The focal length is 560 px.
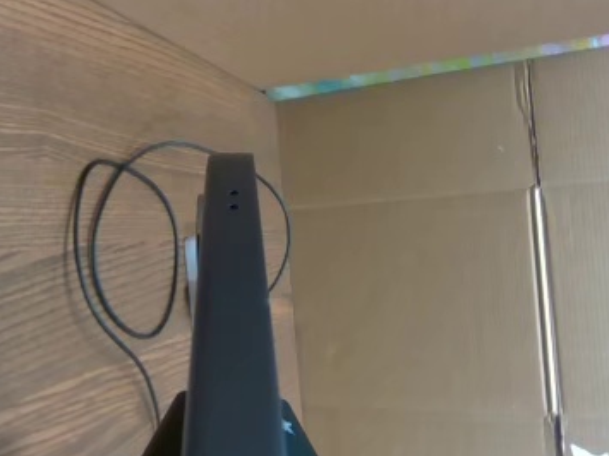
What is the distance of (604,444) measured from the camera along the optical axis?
0.946 meters

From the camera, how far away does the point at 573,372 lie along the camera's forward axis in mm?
956

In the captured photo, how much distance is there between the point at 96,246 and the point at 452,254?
2.160 feet

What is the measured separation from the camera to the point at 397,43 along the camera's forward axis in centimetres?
83.1

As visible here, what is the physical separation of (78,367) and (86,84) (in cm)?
27.6

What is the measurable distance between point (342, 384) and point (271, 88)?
57.0cm

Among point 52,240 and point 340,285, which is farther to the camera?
point 340,285

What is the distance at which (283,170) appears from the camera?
1091mm

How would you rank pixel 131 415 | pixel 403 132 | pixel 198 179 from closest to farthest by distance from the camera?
pixel 131 415 < pixel 198 179 < pixel 403 132

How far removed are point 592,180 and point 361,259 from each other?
395mm

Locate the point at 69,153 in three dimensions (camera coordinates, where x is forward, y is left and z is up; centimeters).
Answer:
(50.6, 22.3, 7.1)

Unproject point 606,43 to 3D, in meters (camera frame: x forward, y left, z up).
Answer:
(0.924, -0.469, 0.289)

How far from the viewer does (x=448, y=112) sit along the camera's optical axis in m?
0.994

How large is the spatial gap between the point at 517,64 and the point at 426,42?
0.212 m

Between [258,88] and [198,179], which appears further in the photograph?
[258,88]

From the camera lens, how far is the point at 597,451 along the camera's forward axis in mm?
950

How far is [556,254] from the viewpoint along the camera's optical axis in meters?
0.956

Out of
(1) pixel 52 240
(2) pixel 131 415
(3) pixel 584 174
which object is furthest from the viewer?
(3) pixel 584 174

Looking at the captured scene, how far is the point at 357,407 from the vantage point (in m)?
1.069

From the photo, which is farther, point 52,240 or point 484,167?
point 484,167

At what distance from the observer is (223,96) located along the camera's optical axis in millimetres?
855

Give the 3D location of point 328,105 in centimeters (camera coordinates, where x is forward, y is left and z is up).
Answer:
(105.6, -4.2, 23.0)

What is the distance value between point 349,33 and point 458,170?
35.2 centimetres
